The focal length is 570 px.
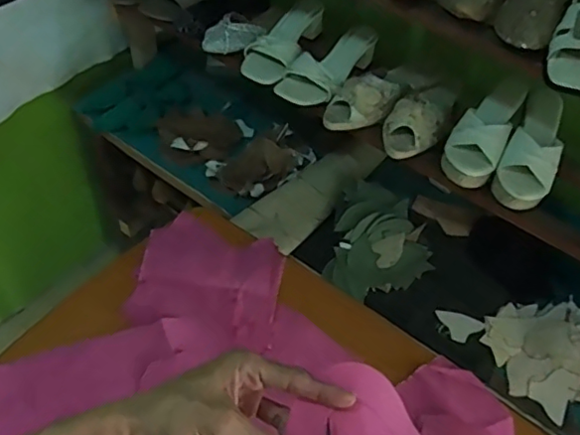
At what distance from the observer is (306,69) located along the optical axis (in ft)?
3.25

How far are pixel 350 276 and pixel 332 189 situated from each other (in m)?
0.18

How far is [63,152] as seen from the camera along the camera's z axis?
1384mm

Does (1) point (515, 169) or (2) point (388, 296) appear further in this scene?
(2) point (388, 296)

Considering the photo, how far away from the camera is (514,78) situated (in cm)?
95.4

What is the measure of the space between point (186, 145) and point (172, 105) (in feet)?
0.49

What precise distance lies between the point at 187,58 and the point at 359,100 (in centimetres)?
64.4

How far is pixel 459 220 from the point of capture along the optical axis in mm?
1192

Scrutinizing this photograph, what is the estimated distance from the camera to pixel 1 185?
1331 mm

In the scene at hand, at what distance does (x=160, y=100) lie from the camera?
4.288 feet

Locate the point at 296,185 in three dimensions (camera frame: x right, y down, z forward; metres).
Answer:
(0.013, -0.063, 1.120)

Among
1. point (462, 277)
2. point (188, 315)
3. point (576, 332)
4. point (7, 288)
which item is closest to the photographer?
point (188, 315)

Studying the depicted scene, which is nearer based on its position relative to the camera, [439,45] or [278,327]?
[278,327]

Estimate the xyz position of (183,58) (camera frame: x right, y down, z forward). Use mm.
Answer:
(-265, -396, 1421)

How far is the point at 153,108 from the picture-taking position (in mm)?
1305

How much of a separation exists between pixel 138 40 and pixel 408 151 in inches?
28.06

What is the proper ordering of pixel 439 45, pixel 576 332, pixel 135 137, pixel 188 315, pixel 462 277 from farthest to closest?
pixel 135 137 → pixel 439 45 → pixel 462 277 → pixel 576 332 → pixel 188 315

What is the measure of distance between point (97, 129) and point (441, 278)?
79.5cm

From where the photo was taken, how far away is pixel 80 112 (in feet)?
4.24

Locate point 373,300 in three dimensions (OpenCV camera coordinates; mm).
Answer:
(150, 148, 1025)

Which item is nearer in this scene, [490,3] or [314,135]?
[490,3]

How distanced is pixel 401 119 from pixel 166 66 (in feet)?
2.28

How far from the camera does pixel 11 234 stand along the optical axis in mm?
1452
